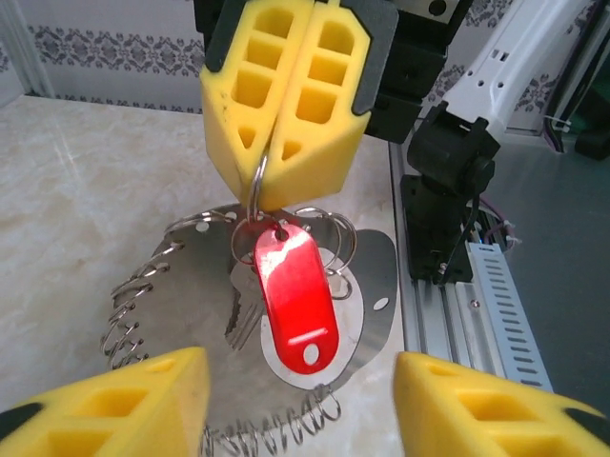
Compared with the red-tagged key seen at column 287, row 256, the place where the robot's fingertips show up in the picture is lower.
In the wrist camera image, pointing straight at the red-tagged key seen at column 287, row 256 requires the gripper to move up.
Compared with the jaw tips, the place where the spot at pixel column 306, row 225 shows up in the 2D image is higher.
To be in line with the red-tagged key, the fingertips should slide 0.5 cm to the left.
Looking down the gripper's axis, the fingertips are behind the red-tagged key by 3.1 cm.
